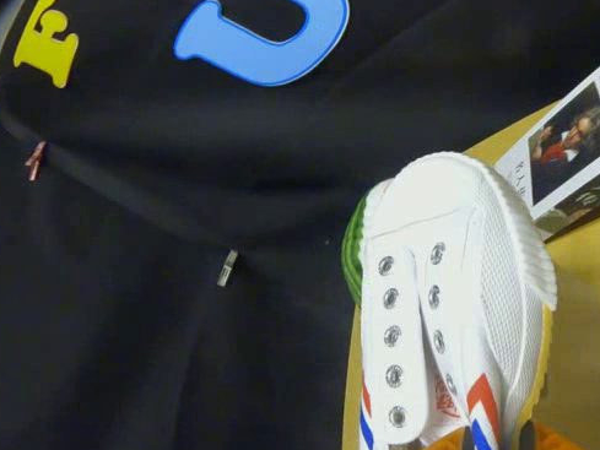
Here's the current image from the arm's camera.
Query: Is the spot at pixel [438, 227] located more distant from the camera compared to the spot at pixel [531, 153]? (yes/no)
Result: no
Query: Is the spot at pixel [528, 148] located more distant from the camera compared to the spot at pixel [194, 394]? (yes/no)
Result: no
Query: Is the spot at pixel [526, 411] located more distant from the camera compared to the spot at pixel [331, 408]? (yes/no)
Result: no
